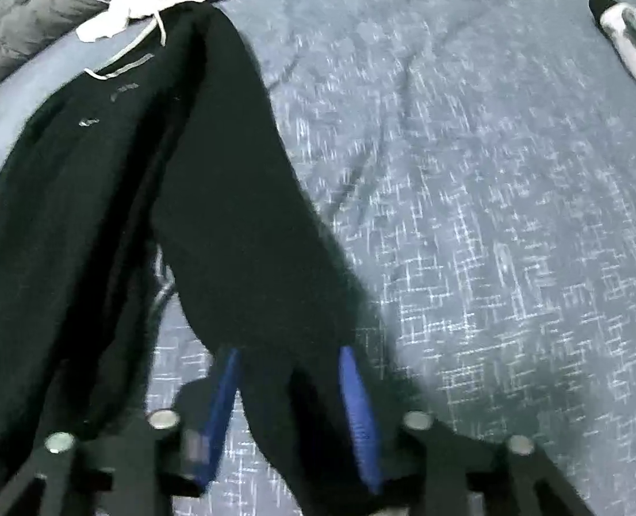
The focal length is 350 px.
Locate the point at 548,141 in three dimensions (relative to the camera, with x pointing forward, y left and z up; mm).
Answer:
(234, -193, 95)

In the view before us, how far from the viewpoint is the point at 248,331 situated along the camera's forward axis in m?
0.206

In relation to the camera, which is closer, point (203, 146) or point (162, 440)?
point (162, 440)

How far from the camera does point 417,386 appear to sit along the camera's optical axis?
0.187m

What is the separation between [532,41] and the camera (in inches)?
11.34

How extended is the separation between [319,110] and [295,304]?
0.624 ft

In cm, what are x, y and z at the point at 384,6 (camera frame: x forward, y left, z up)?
(36.2, -9.2, 32.0)

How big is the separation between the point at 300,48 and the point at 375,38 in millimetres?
86

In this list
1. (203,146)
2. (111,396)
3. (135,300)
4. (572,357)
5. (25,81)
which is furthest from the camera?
(25,81)

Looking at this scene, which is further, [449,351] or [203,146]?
[203,146]

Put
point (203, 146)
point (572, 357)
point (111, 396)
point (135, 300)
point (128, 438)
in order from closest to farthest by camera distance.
point (128, 438) → point (572, 357) → point (111, 396) → point (135, 300) → point (203, 146)

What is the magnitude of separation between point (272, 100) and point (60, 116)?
33.9cm

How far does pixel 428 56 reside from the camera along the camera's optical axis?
1.003ft

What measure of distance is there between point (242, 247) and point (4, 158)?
56.4cm

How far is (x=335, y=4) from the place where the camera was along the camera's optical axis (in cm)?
38.4

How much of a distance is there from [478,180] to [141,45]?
51.2 centimetres

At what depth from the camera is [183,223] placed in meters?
0.252

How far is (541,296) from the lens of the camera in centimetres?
18.8

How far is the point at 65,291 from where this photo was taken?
0.212 meters

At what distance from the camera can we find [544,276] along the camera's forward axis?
0.634ft

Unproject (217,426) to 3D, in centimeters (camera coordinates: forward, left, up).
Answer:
(7.4, 2.3, -4.0)

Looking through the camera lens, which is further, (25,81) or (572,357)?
(25,81)

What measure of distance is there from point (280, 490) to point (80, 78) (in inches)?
24.43
